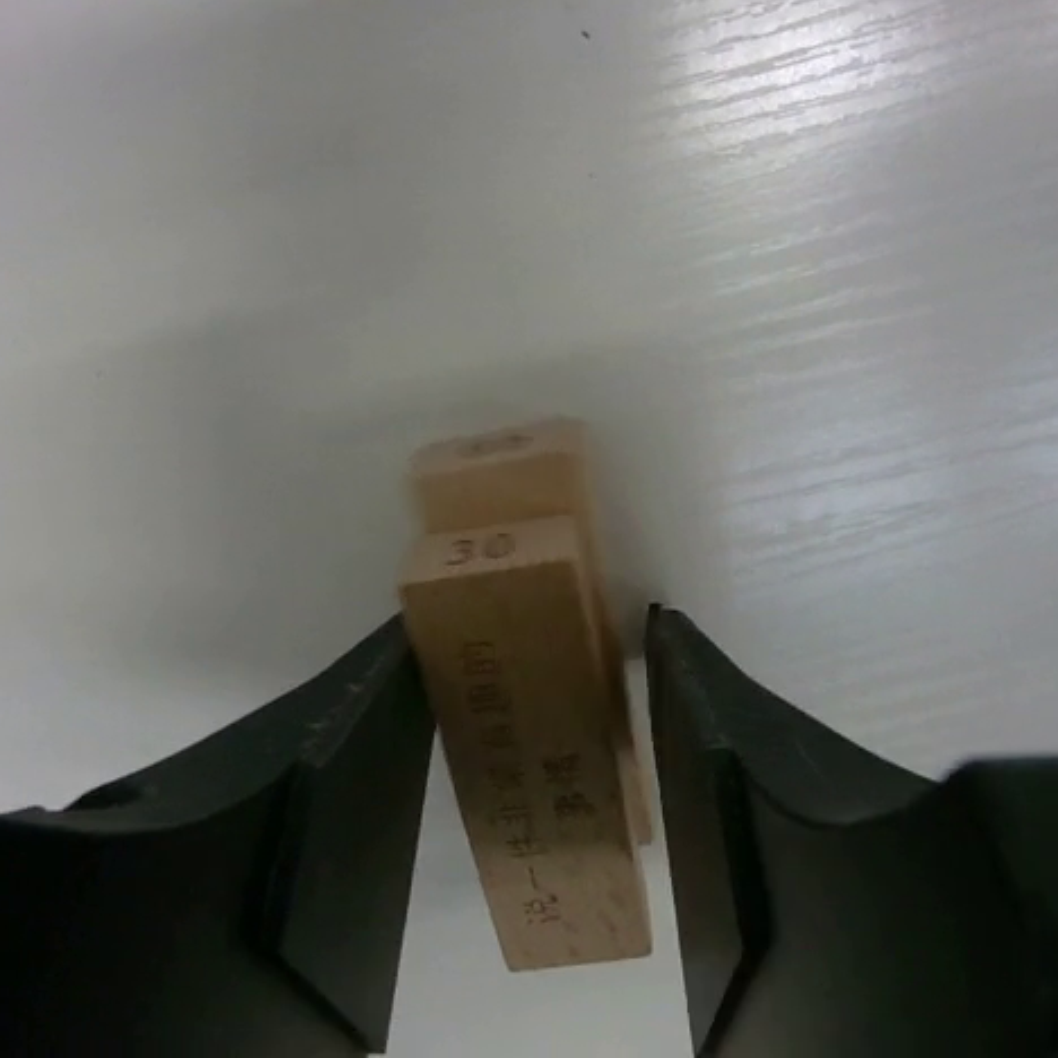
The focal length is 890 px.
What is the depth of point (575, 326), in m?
0.129
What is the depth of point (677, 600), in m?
0.148
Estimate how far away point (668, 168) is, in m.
0.120
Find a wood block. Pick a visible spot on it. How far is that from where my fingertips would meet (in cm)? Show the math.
Where the fingertips would meet: at (538, 627), depth ≈ 14.9 cm
Wood block: at (496, 595), depth ≈ 11.5 cm
Ahead = object depth - fingertip depth = 11.5 - 14.9 = -3.4 cm
Right of the fingertips ≈ -0.4 cm
Down from the fingertips ≈ -0.8 cm
Total distance = sqrt(ahead^2 + right^2 + down^2) = sqrt((-3.4)^2 + (-0.4)^2 + (-0.8)^2) = 3.5 cm
